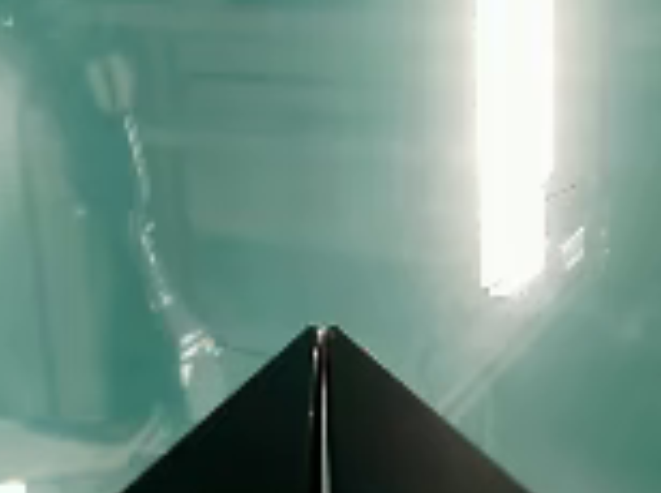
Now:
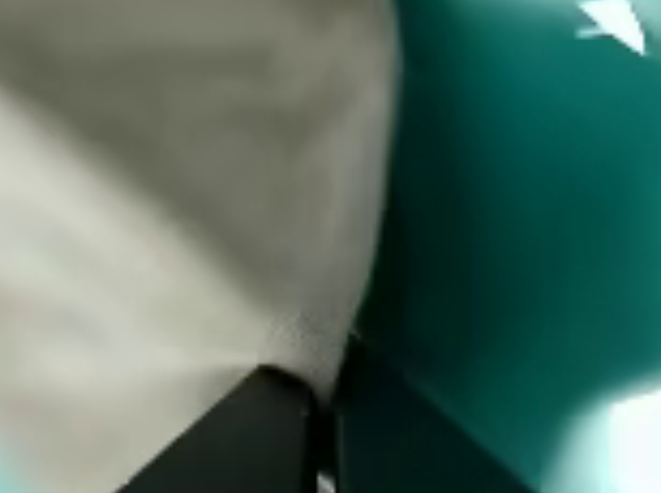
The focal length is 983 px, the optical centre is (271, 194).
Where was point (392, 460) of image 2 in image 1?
on the gripper
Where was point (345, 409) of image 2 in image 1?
on the gripper
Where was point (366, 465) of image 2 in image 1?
on the gripper
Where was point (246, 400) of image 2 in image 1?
on the gripper
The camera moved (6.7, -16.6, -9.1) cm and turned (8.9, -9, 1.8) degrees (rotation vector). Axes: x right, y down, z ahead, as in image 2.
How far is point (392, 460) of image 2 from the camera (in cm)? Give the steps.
Same point in image 1: it moves with the camera, so can't triangulate
Depth by eye: about 13.7 cm
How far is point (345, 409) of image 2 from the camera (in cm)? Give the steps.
Same point in image 1: it moves with the camera, so can't triangulate
Depth by eye: about 15.7 cm
